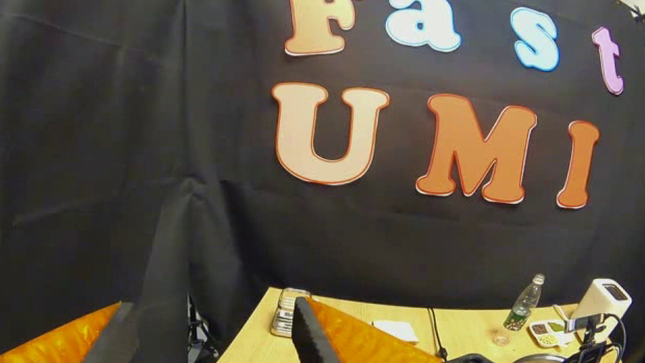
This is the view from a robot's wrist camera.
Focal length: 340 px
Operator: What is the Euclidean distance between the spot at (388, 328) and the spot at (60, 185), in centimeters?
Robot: about 75.7 cm
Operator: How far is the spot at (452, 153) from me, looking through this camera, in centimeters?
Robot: about 87.7 cm
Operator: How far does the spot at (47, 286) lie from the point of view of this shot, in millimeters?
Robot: about 394 mm
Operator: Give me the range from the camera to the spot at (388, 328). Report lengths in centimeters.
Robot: about 70.1 cm
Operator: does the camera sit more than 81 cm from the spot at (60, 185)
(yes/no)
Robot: no
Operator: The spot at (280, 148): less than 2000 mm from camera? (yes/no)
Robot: yes
